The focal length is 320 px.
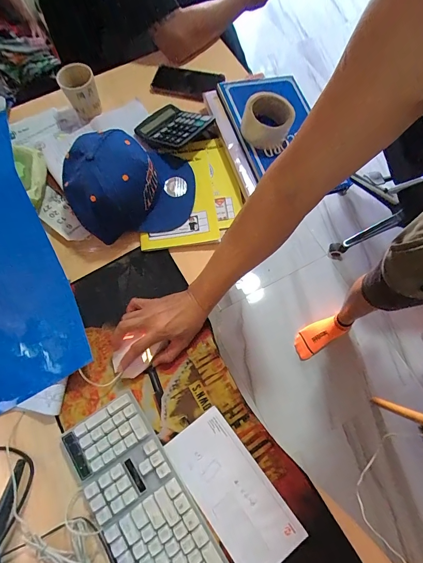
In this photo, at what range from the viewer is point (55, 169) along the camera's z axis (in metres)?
0.673

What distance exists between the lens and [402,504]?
104.7 cm

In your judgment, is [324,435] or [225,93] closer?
[225,93]

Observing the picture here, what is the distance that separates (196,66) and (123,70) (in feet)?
0.586

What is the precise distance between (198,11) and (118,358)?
0.787 m

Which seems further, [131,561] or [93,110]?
[93,110]

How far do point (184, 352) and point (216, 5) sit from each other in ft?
2.698

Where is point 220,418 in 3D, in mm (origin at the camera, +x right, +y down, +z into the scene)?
(15, 222, 518)

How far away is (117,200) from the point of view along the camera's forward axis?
1.808ft

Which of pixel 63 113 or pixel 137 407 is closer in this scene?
pixel 137 407

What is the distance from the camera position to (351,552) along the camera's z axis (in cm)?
45.8

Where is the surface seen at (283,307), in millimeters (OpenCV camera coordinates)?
(314, 114, 1396)

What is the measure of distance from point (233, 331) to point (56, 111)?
0.976m

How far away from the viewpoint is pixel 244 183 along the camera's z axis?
63.9cm

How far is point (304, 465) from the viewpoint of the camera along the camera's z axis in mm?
1102

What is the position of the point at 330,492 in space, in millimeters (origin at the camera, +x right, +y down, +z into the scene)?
(388, 688, 1044)

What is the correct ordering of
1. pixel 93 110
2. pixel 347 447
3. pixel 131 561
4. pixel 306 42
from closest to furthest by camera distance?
pixel 131 561
pixel 93 110
pixel 347 447
pixel 306 42

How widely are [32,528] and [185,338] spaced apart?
1.157 feet

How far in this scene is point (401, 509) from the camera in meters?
1.038

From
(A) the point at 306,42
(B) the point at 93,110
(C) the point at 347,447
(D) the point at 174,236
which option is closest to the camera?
(D) the point at 174,236

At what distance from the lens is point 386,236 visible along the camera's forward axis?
4.308 feet

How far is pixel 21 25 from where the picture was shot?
132.1 centimetres

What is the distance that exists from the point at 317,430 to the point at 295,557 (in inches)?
30.17
